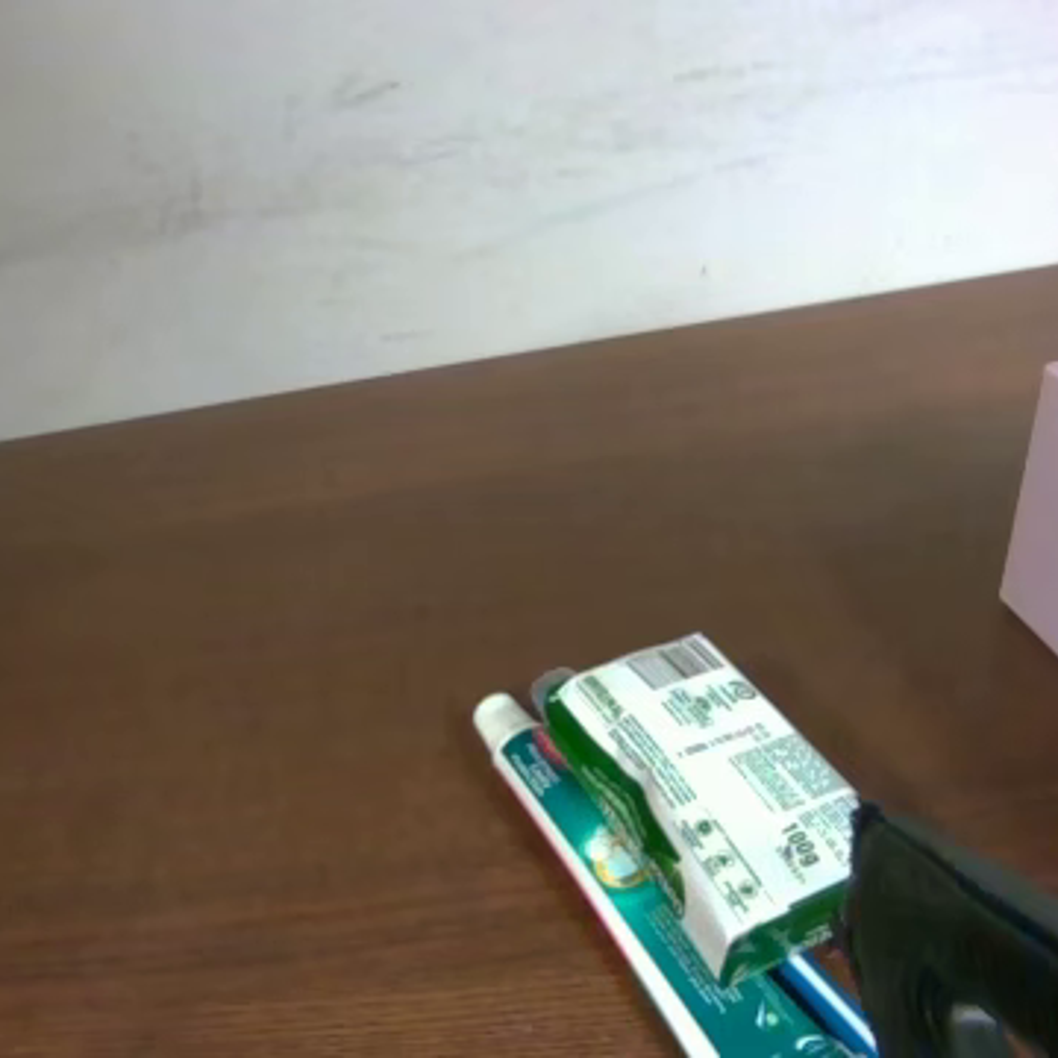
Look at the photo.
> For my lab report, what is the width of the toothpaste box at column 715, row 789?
54 mm
